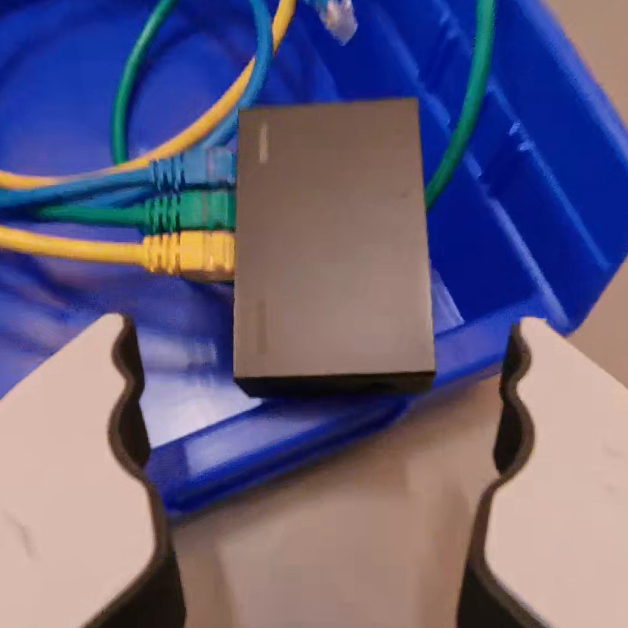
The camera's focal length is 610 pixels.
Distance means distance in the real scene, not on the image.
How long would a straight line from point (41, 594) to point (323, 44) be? 10.5 in
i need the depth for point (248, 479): 7.1 in
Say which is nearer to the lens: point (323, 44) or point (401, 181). Point (401, 181)
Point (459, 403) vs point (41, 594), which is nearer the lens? Point (41, 594)
